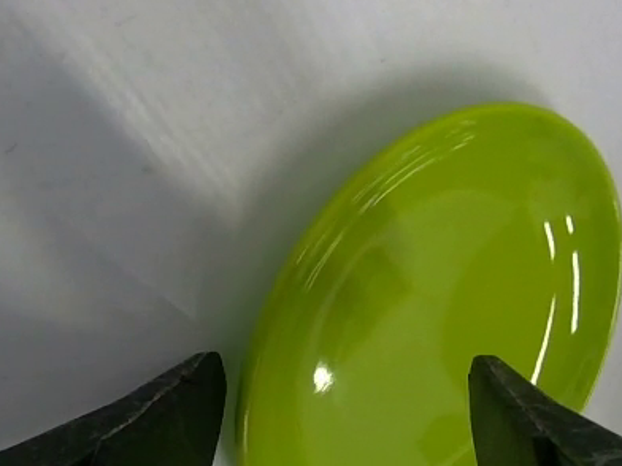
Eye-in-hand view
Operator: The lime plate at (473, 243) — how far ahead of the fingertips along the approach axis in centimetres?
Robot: About 4.7 centimetres.
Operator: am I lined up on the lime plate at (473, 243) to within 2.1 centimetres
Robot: No.
